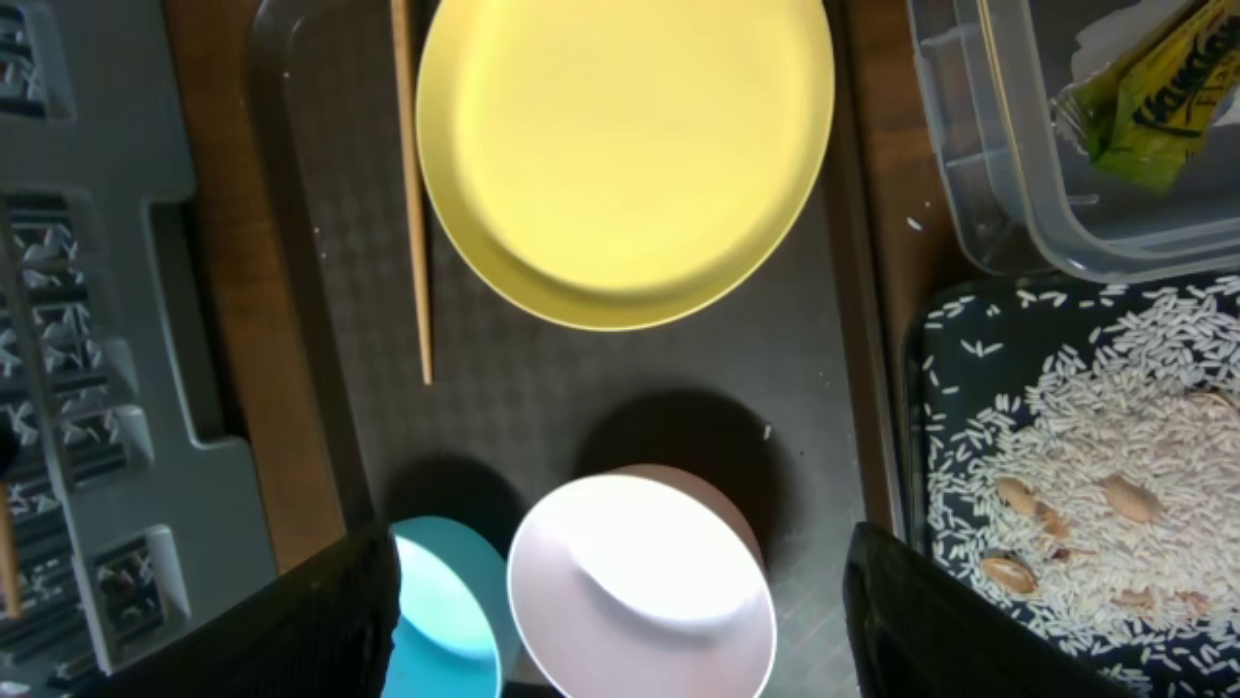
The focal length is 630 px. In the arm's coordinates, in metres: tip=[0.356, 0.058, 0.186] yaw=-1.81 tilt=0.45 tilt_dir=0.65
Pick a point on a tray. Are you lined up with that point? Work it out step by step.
Tray: pixel (708, 394)
Spot straight below the gripper: (770, 364)
Gap right in the image ≈ -0.027 m
Gap up in the image ≈ -0.015 m
Image right, in the arm's axes = (cos(yaw), sin(yaw)) = (cos(-1.81), sin(-1.81)) = (-0.237, -0.972)
Image up, in the arm's axes = (-sin(yaw), cos(yaw)) = (0.972, -0.237)
Move = gap right · image right + gap up · image up = -0.027 · (-0.237, -0.972) + (-0.015) · (0.972, -0.237) = (-0.008, 0.030) m
New position = tip + move = (0.356, 0.058) + (-0.008, 0.030) = (0.348, 0.088) m
Distance to move = √((-0.008)² + 0.030²) = 0.031 m
Lined up (within 0.02 m)? 0.031 ≥ 0.02, so no
